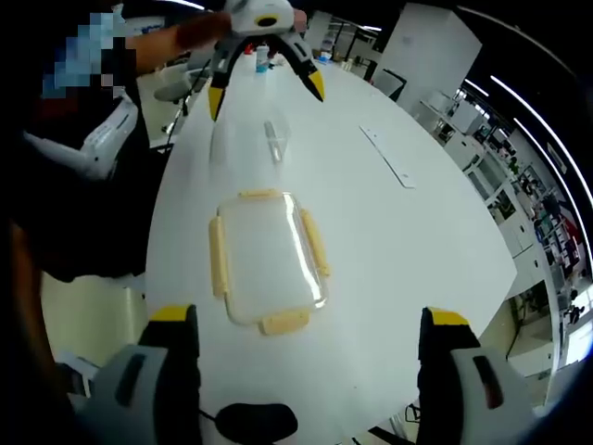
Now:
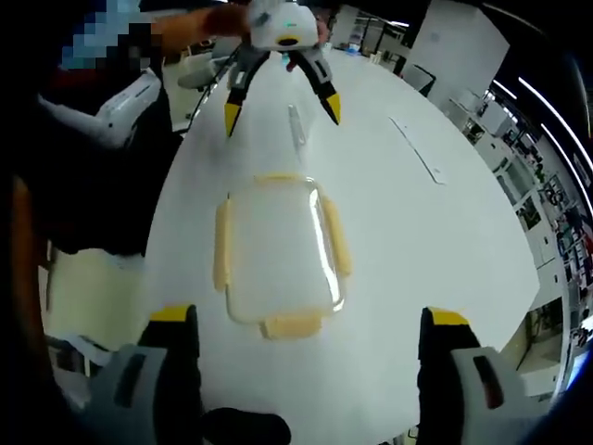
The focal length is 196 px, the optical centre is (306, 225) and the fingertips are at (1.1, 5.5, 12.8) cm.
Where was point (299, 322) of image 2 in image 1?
[291, 320]
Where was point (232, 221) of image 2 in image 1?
[223, 234]
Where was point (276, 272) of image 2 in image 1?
[266, 277]
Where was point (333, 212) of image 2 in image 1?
[310, 222]
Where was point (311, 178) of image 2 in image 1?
[288, 193]
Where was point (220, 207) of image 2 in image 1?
[212, 223]
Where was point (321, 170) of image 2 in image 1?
[297, 183]
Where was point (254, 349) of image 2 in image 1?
[253, 346]
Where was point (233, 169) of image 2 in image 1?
[218, 187]
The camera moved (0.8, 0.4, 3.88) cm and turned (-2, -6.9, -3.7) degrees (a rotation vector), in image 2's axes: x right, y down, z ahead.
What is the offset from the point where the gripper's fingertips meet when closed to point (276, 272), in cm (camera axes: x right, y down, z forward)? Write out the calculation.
Same point in image 1: (266, 277)
Lens distortion: too large to triangulate
Depth ≈ 23.0 cm
Right of the camera ≈ -3.7 cm
Down from the camera ≈ 5.6 cm
Offset = (right, down, depth) − fingertips = (-3.7, 5.6, 23.0) − (1.1, 5.5, 12.8) = (-4.8, 0.1, 10.2) cm
Would closing now pinch that exact spot? no
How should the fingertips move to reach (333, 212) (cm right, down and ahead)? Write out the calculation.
Same point in image 1: (310, 222)
Lens distortion: small
Corrected for the turn = (310, 222) rotated by (2, 6.9, 3.7) degrees = (334, 216)
Shift in y = 216 − 212 = 4 px, too small to triangulate
Depth ≈ 28.1 cm
Right of the camera = (x − centre x) × depth ÷ focal length = (333 − 306) × 28.1 ÷ 196 = 3.9 cm
Down from the camera = (y − centre y) × depth ÷ focal length = (212 − 225) × 28.1 ÷ 196 = -1.9 cm
Offset = (right, down, depth) − fingertips = (3.9, -1.9, 28.1) − (1.1, 5.5, 12.8) = (2.8, -7.4, 15.3) cm
Would closing now pinch that exact spot? no
